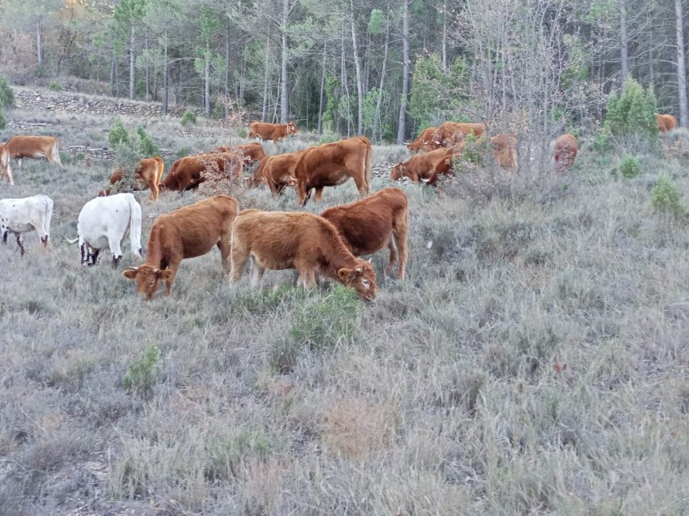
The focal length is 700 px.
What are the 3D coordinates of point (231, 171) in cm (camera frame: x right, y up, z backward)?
(-215, 166, -1359)

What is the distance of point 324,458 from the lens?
437 cm

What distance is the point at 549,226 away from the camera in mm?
9390

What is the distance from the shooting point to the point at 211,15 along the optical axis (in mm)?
37708

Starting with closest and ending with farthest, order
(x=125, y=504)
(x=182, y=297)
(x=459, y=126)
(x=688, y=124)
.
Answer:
(x=125, y=504)
(x=182, y=297)
(x=459, y=126)
(x=688, y=124)

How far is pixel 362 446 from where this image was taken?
4.41 m

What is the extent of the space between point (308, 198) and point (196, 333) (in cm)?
718

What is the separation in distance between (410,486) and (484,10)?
30.8ft

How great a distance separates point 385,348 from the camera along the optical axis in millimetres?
6279

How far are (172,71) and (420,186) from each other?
4094cm

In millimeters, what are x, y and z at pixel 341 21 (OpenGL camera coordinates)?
(-123, 10605, -31016)

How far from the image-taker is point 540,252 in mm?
8412

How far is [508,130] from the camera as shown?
11.2 metres

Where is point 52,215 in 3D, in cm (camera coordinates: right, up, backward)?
(-561, 84, -1403)

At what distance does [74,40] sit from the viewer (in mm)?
57822

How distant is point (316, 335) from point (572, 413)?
2533mm

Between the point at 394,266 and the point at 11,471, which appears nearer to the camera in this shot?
the point at 11,471

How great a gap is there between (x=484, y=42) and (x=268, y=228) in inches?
228

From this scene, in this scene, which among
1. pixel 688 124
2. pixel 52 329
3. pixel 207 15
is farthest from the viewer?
pixel 207 15

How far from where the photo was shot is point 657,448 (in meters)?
3.87

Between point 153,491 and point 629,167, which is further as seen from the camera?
point 629,167

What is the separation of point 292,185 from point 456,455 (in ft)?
34.7
